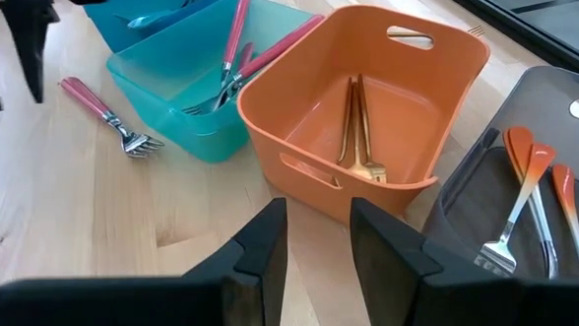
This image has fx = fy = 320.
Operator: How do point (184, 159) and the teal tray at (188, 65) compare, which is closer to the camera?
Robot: Point (184, 159)
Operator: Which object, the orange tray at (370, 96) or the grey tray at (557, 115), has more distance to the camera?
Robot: The orange tray
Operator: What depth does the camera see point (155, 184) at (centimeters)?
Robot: 27.3cm
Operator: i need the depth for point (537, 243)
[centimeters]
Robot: 22.5cm
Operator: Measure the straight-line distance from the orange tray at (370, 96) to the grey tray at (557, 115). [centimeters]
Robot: 16.0cm
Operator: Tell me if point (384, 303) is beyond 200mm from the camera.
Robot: No
